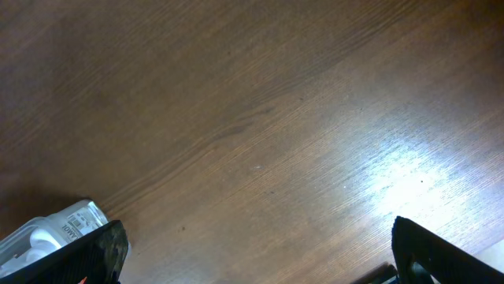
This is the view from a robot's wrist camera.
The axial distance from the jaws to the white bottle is 6.1 inches.
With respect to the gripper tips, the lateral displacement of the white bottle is 9.5 inches left.
